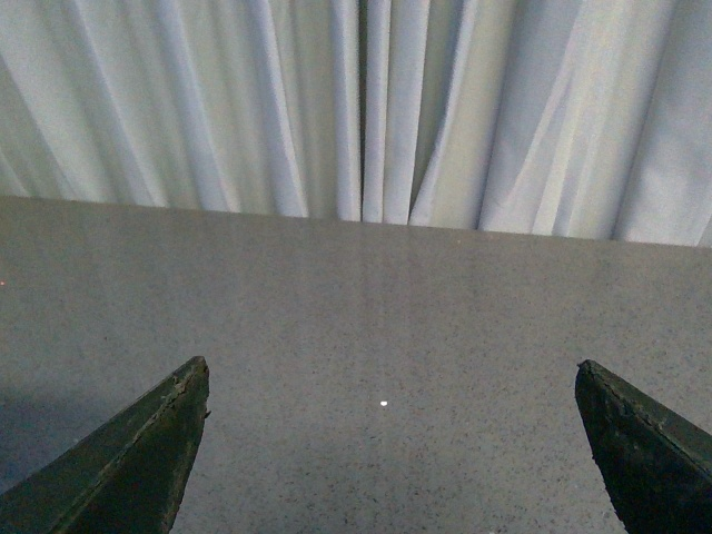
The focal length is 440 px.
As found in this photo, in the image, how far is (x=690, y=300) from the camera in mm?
498

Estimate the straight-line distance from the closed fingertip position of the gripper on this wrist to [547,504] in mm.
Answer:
279

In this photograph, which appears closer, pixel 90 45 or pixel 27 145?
pixel 90 45

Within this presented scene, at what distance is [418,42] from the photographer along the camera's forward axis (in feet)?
1.667

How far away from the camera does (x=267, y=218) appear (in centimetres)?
71.4

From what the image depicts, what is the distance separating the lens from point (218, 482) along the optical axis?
327 millimetres

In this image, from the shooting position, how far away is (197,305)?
1.699ft

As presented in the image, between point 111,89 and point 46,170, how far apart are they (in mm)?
244

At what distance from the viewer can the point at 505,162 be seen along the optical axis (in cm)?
57.4

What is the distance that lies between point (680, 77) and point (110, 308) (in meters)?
0.697

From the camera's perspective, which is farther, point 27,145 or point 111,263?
point 27,145

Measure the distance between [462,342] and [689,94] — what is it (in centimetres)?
37.7

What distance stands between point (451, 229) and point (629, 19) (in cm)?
32.3

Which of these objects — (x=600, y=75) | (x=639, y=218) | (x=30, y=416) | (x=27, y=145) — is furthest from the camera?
(x=27, y=145)

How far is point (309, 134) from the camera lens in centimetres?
64.7

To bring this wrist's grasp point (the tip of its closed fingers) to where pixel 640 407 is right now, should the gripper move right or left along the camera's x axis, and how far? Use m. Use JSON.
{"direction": "right", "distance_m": 0.044}

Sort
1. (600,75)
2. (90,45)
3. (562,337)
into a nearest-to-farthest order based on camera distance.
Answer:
(562,337), (600,75), (90,45)

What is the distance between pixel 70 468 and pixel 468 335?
1.399 ft

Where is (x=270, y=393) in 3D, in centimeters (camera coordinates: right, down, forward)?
(-7.7, 10.9, 40.0)

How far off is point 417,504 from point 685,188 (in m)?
0.505

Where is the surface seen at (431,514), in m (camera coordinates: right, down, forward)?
(0.051, 0.166, 0.302)

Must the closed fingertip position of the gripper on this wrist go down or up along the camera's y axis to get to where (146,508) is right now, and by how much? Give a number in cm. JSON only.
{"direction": "down", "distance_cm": 1.8}

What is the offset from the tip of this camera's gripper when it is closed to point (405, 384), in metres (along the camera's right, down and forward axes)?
(0.037, 0.080, 0.304)

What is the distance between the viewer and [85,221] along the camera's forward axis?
2.354 feet

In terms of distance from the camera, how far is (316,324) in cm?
48.2

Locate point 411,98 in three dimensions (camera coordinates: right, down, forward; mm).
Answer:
(68, -216, 550)

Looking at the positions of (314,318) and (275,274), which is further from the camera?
(275,274)
